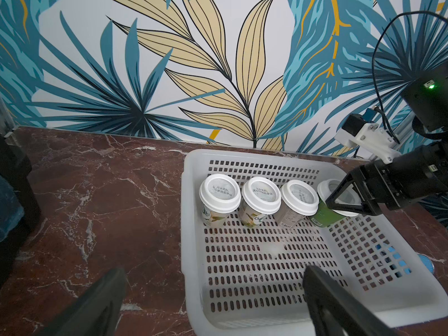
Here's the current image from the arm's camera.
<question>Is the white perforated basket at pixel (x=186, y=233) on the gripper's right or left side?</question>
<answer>left</answer>
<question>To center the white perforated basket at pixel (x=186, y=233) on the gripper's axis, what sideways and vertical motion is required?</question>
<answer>3 cm to the left, 8 cm down</answer>
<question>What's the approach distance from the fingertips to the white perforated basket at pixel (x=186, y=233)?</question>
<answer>11 cm</answer>
